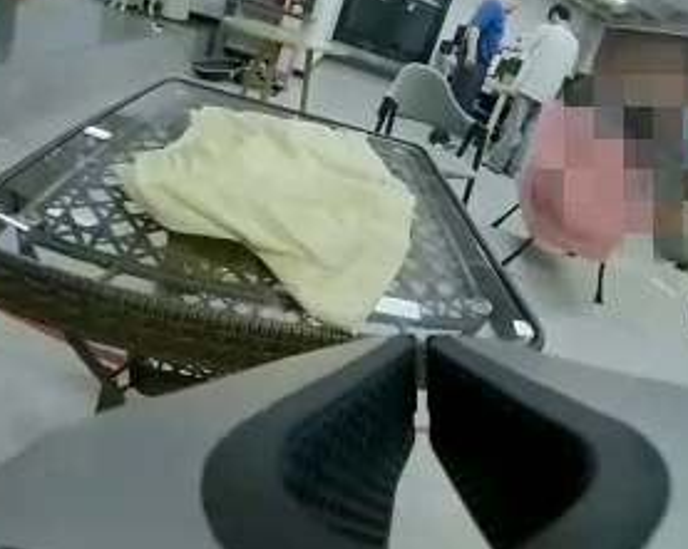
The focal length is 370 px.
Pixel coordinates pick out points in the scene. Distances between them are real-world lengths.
Input: Give an estimate of the distance between the point at 602,346 and the point at 597,147.
Output: 1.14 m
Input: How far back from the lens is the point at 602,346?
Output: Somewhere near 1.51 m.
Input: Can you tell how far the point at 525,190 is from the camera?
Output: The point at 525,190 sits about 1.79 m away.
Input: So how far away from us is the point at 597,147 in this picture?
Output: 1.77 m or so.
Input: What distance is there between the point at 445,88 and the point at 490,182?
Output: They're about 1.43 m apart.
Input: What's the range from the camera to the point at 490,182?
Output: Somewhere near 2.82 m.
Input: Quick check: how far is the point at 525,190 from the point at 416,214?
Output: 1.49 m
Input: Could you check which is nearer to the camera, the point at 416,214 or the point at 445,88?
Output: Pretty sure it's the point at 416,214.
